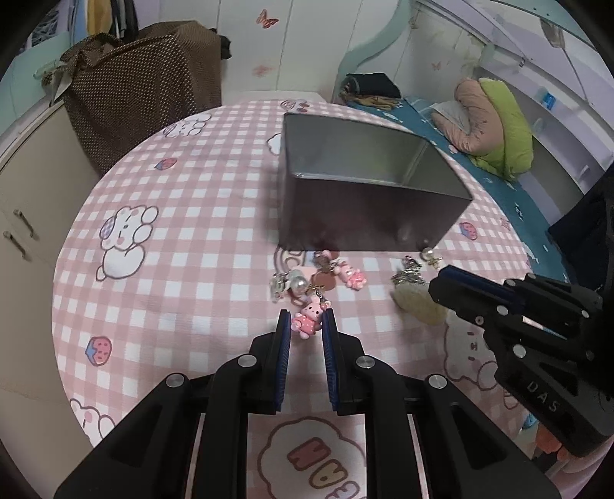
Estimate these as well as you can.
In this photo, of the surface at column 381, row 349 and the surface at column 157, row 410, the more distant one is the surface at column 381, row 349.
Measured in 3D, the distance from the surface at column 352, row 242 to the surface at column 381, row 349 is 3.2 inches.
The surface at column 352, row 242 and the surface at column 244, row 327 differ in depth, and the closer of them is the surface at column 244, row 327.
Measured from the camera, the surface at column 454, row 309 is 4.4 inches away.
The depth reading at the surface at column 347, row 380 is 2.9 inches.
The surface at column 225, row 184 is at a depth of 8.2 inches.
